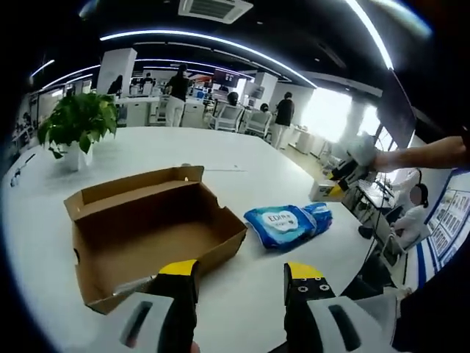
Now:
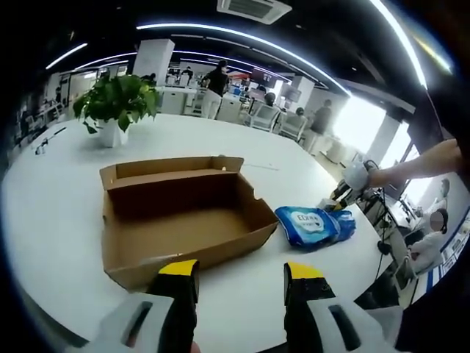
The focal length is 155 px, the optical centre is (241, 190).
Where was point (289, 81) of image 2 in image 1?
[252, 79]
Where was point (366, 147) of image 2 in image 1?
[336, 135]
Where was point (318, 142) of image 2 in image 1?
[285, 135]
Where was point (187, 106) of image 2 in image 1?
[152, 115]
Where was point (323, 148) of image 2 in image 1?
[291, 140]
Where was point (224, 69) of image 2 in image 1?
[185, 73]
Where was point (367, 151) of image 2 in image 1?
[338, 138]
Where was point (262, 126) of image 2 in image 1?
[227, 126]
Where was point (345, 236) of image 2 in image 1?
[323, 228]
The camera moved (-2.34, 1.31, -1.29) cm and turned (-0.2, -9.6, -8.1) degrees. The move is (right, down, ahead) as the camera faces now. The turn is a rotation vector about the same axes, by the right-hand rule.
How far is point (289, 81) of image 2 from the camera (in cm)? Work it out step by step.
Match in image 1: (252, 79)
Lens distortion: too large to triangulate
Estimated depth ≈ 461.8 cm
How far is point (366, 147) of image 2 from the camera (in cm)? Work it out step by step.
Match in image 1: (336, 135)
Lens distortion: too large to triangulate
Estimated depth ≈ 302.6 cm
